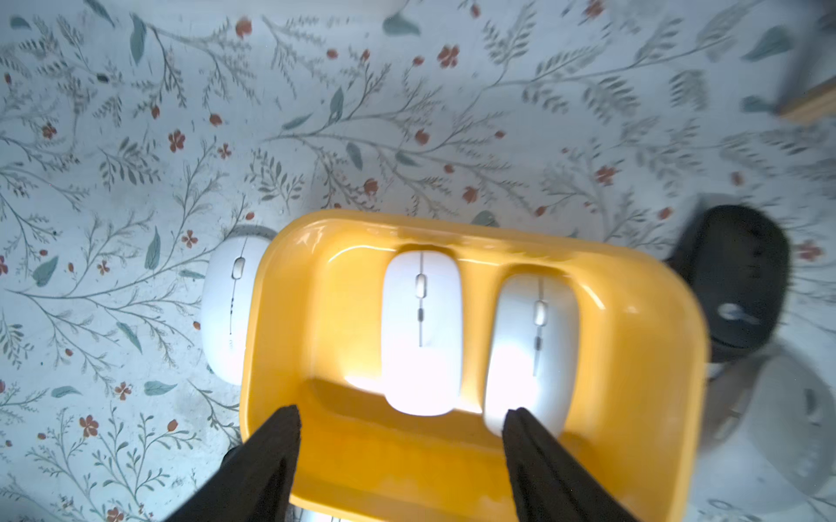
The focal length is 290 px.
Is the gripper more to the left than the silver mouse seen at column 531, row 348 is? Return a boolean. True
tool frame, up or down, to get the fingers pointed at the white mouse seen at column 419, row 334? Down.
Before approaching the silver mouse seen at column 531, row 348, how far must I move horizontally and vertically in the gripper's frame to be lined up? 0.082 m right / 0.050 m down.
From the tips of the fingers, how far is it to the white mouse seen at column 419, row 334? 0.105 m.
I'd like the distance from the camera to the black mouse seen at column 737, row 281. 0.185 m.
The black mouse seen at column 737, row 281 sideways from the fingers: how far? 0.209 m right.
